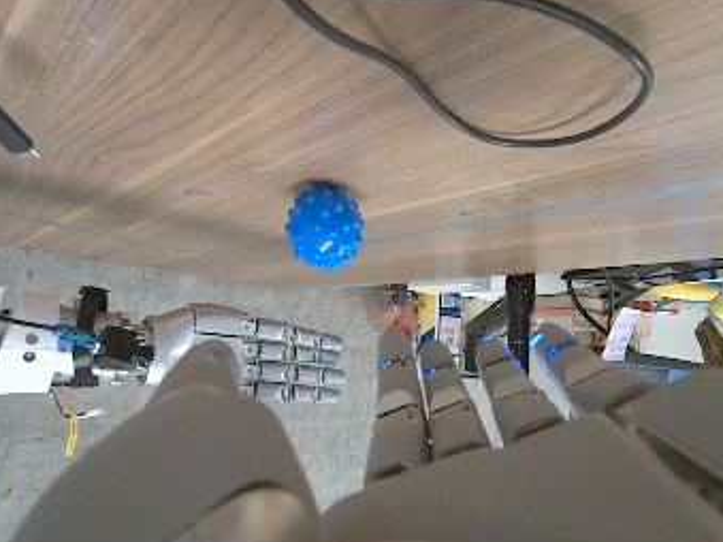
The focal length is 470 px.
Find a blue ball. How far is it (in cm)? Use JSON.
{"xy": [327, 220], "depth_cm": 35.0}
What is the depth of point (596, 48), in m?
0.192
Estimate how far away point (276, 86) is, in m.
0.234
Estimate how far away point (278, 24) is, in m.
0.190
